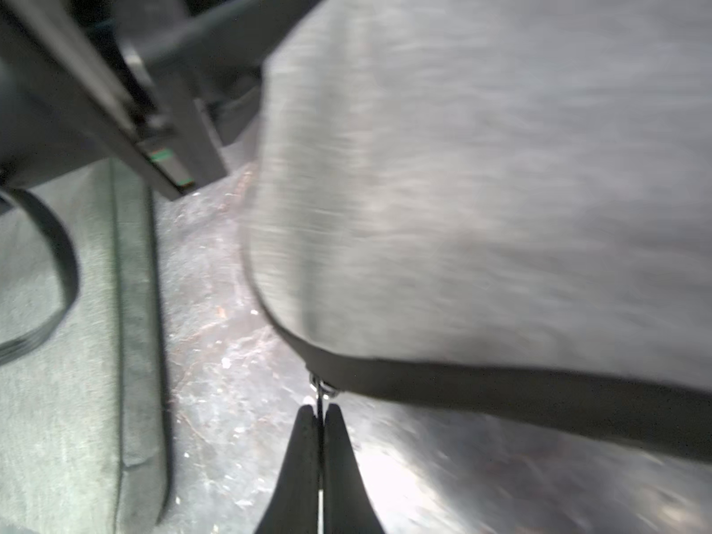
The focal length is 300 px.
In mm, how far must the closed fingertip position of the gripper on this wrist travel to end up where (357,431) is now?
29

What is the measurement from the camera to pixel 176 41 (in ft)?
0.219

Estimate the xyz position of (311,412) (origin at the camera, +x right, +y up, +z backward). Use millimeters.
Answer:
(-14, -40, -89)

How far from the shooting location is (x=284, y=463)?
7.0cm

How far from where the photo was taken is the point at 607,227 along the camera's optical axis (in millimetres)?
86

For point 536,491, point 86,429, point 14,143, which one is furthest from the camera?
point 86,429

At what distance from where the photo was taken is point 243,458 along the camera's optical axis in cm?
14.4

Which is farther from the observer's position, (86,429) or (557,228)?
(86,429)

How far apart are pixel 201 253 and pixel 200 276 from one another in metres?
0.012

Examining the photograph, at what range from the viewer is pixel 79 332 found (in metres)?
0.156

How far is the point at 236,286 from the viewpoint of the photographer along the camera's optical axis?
0.502ft

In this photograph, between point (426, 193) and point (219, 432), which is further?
point (219, 432)

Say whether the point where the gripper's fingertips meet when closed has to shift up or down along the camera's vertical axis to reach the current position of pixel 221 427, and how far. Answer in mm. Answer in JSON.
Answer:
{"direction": "down", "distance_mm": 30}

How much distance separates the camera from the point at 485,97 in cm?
9.7

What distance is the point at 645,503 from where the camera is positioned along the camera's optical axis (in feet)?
0.283

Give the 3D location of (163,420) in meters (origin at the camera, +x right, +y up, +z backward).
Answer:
(-0.118, -0.088, -0.172)

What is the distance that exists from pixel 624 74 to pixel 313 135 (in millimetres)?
90

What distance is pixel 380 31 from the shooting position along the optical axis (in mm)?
107

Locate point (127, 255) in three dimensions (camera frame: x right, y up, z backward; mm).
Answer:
(-142, 6, -170)

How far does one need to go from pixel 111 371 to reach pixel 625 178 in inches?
8.91

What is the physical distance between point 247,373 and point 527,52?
16.1cm

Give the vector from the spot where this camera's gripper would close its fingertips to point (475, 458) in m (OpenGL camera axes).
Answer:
(0.048, -0.008, -0.007)

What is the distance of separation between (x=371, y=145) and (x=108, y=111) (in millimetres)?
77

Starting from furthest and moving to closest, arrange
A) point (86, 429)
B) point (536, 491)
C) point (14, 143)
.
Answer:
point (86, 429) > point (536, 491) > point (14, 143)

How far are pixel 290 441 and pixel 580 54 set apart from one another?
12.8 cm

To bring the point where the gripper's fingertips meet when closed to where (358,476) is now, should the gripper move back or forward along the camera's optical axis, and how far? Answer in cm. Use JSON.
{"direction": "back", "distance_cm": 2.7}

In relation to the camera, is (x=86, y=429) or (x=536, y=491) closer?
(x=536, y=491)
